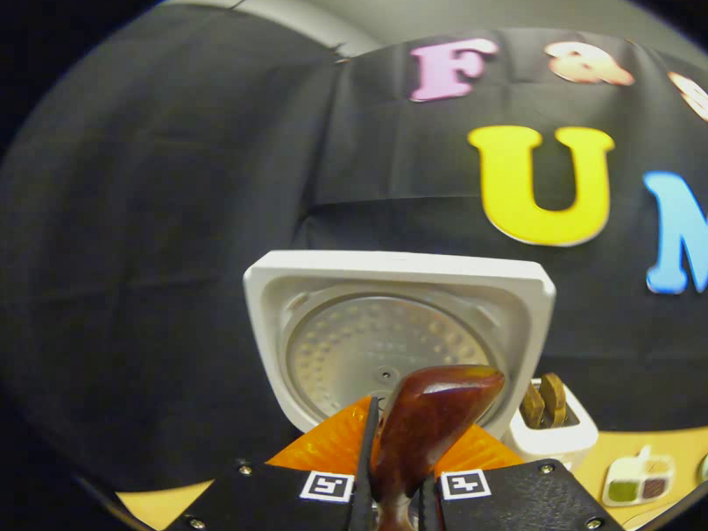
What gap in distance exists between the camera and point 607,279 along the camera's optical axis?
39.5cm

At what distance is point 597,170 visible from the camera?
0.391 m

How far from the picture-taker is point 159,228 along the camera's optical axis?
25.82 inches

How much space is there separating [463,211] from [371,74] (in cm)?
56.8

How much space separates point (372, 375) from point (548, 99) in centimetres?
73.6

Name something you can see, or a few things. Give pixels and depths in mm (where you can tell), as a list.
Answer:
- white chopstick holder (551, 437): 201 mm
- small divided dish (638, 482)
- dark wooden spoon (432, 421)

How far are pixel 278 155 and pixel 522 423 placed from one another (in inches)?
36.38

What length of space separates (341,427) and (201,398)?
3.000ft

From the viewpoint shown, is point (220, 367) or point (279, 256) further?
point (220, 367)

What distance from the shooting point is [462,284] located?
0.165 meters

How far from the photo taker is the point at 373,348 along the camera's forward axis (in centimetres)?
19.6

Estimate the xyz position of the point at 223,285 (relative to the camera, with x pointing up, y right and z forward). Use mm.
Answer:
(-64, -412, 821)

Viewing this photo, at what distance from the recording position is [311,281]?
195 millimetres

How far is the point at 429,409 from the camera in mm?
60

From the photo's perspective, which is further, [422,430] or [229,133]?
[229,133]

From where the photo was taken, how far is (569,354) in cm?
43.1

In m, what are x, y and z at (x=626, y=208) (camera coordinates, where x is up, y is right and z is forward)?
(0.151, 0.551, 0.364)
